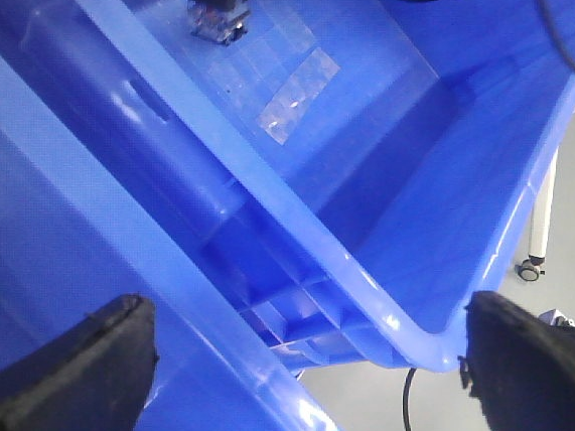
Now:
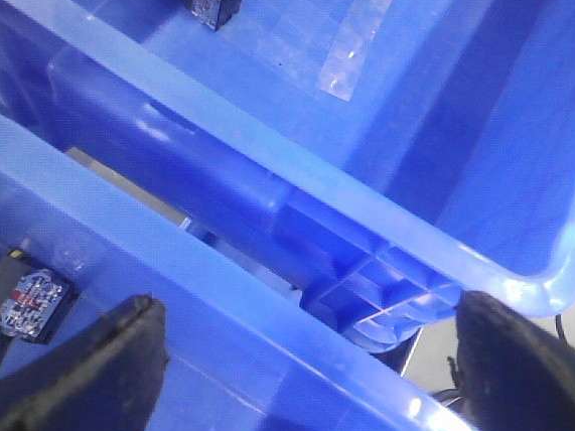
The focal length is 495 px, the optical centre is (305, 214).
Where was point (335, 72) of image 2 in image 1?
[276, 115]
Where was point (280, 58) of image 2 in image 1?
[229, 86]
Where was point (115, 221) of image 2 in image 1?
[76, 180]
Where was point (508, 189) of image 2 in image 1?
[409, 260]
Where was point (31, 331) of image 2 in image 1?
out of view
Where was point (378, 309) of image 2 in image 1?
[278, 341]
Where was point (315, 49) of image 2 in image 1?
[263, 89]
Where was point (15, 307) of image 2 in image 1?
out of view
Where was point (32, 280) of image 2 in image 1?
out of view
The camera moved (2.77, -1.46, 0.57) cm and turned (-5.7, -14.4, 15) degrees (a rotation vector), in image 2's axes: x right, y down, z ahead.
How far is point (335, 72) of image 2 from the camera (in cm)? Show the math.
In image 1: (276, 115)
Lens distortion: small
With the camera's turn undone = (276, 115) rotated by (5.7, 14.4, -15) degrees = (369, 56)
Shift in x = 369 - 335 = 34 px
Pixels from centre = 369 - 305 = 64 px
Depth = (focal length * move right - pixels from centre * move ahead) / shift = (495 * 2.77 - 64 * 0.57) / 34 = (1371.15 - 36.48) / 34 = 1334.67 / 34 = 39.3 cm
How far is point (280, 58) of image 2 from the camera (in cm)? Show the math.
In image 1: (229, 86)
Lens distortion: small
With the camera's turn undone = (229, 86) rotated by (5.7, 14.4, -15) degrees = (315, 43)
Shift in x = 315 - 280 = 35 px
Pixels from centre = 315 - 305 = 10 px
Depth = (focal length * move right - pixels from centre * move ahead) / shift = (495 * 2.77 - 10 * 0.57) / 35 = (1371.15 - 5.7) / 35 = 1365.45 / 35 = 39.0 cm
